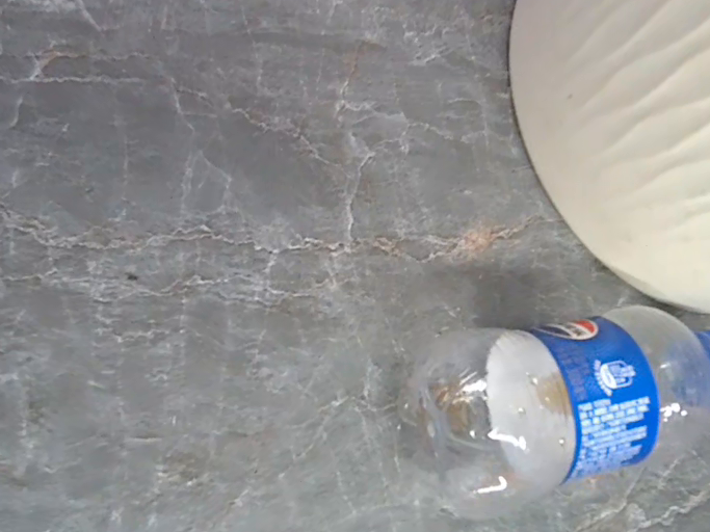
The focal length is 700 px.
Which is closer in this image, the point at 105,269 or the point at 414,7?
the point at 105,269

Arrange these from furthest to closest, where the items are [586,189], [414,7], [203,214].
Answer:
[414,7] → [586,189] → [203,214]

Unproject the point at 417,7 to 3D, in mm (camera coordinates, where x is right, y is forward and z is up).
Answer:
(31, 334, 120)

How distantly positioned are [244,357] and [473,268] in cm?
11.0

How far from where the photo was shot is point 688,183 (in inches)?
10.14

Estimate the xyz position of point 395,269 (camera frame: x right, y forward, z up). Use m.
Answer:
(0.019, 0.310, 0.000)

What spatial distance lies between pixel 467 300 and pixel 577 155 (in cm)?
7.8

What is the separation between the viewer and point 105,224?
277mm

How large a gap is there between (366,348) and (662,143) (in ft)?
0.461

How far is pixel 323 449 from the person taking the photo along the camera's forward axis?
290mm

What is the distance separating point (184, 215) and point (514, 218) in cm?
15.2

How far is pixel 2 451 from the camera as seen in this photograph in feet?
0.841

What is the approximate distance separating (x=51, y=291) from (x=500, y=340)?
169 mm

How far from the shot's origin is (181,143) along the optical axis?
29.0cm

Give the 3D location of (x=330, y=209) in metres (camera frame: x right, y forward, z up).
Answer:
(-0.010, 0.305, 0.024)

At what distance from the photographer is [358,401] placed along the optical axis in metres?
0.297

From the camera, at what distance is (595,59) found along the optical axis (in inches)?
10.84

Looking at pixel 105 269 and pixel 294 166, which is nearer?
pixel 105 269

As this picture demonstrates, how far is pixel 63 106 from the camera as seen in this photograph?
278 millimetres

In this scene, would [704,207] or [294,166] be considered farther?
[294,166]

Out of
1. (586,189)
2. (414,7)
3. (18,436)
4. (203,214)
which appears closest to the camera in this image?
(18,436)

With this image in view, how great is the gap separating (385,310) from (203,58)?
0.128 meters

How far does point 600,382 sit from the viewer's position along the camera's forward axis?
266 millimetres
